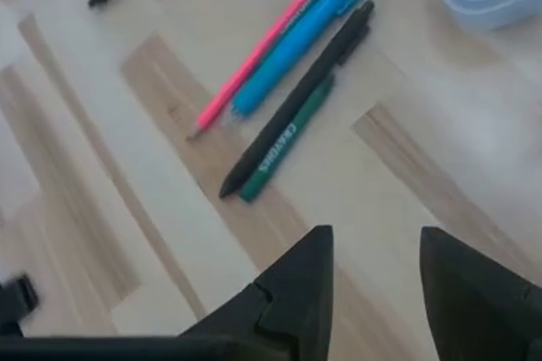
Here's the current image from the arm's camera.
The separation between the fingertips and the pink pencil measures 19.7cm.
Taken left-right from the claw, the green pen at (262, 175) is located 5.1cm to the left.
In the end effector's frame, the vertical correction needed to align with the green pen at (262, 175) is 4.0cm down.
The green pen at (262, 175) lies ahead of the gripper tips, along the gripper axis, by 14.4cm.
